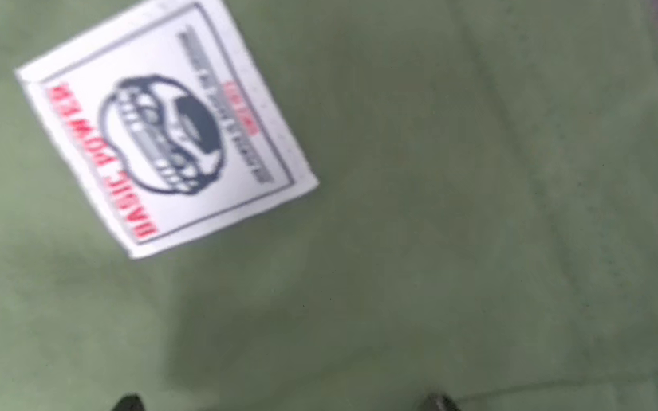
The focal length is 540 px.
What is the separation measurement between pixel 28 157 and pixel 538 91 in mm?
92

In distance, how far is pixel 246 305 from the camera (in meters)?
0.105

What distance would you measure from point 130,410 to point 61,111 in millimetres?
50

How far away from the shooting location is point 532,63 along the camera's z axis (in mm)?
89

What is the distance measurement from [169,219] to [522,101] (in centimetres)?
6.6

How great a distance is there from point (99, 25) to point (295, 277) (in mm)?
55

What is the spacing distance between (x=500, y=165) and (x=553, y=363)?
0.034 metres

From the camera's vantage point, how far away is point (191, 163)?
0.312 feet

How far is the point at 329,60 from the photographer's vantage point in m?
0.087

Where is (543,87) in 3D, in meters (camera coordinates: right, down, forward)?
(0.036, -0.019, 0.090)

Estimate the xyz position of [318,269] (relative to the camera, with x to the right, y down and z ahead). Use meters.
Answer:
(-0.002, 0.010, 0.101)

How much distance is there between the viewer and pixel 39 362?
0.109m

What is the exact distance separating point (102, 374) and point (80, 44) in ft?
0.201

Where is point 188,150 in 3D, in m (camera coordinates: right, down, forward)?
(-0.025, -0.010, 0.094)

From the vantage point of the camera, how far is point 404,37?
0.087 metres

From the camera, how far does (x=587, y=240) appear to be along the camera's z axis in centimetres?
9.6

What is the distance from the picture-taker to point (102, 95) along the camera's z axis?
9.1 cm

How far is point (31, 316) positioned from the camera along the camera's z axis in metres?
0.107
